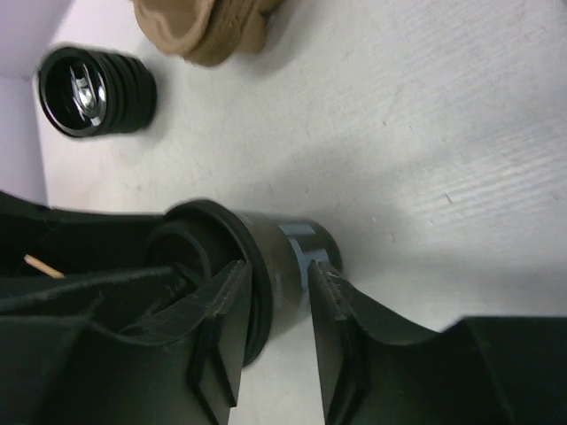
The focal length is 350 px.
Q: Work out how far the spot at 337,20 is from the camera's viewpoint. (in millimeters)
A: Around 228 millimeters.
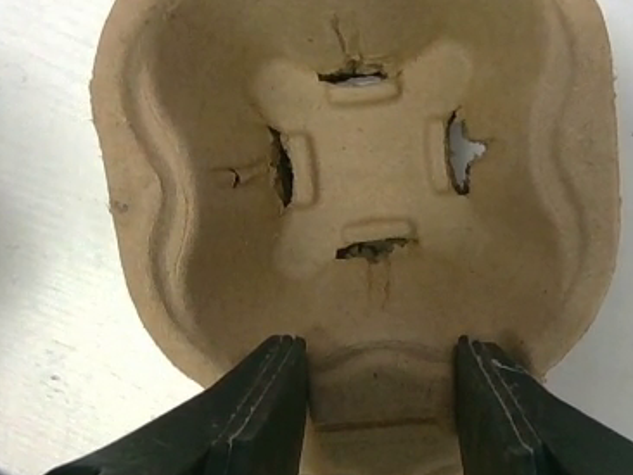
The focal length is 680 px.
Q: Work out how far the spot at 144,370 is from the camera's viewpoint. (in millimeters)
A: Around 230 millimeters.
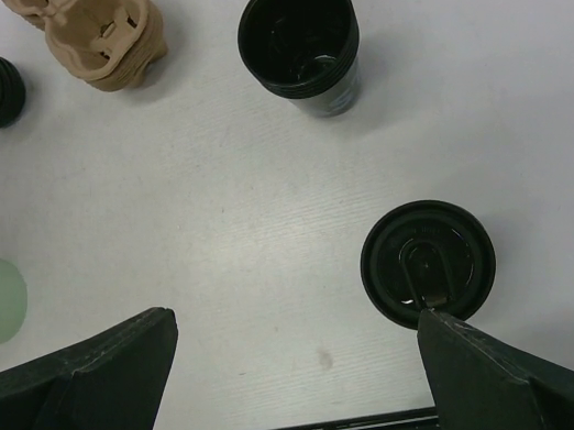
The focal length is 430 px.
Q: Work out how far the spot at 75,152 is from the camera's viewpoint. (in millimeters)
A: Around 516 millimeters.
